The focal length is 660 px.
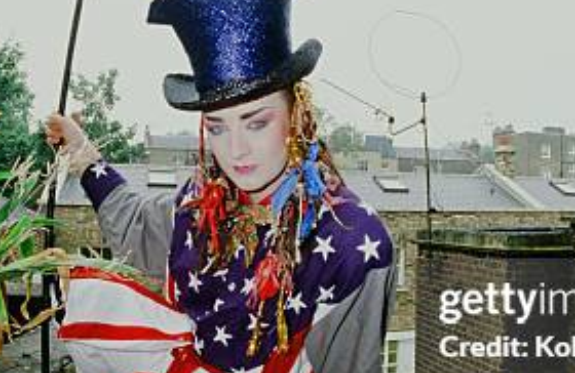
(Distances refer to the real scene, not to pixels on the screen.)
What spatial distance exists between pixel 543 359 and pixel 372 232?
219 inches

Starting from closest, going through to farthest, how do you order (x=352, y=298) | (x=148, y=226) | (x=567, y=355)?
(x=352, y=298)
(x=148, y=226)
(x=567, y=355)

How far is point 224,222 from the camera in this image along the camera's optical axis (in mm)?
1624

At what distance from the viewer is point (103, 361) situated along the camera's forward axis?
148 cm

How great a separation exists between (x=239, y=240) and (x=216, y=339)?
237 millimetres

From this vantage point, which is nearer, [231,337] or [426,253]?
[231,337]

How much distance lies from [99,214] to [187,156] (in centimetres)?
82

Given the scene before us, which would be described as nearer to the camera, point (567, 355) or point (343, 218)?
point (343, 218)

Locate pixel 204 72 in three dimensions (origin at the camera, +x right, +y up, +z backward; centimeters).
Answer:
(-19, 27, -154)

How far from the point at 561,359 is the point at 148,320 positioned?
5.64 metres

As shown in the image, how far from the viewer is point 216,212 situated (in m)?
1.63

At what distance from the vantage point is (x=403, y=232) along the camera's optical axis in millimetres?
13494

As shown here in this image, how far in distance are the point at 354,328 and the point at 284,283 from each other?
0.61ft

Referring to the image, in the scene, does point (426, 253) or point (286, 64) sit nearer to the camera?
point (286, 64)

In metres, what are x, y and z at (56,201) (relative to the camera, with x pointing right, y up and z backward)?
(-0.55, -0.04, -1.60)

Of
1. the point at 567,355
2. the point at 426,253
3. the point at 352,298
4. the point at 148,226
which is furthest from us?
the point at 426,253

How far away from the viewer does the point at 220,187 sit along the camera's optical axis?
1638 mm

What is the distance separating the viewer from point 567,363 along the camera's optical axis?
6011mm

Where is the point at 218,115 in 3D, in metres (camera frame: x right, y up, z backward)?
(-0.16, 0.17, -1.55)

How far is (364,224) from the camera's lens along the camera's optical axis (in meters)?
1.49

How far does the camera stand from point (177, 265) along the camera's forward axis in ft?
5.48

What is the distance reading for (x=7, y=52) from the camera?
2193mm

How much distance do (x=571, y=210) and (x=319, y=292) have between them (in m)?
18.7
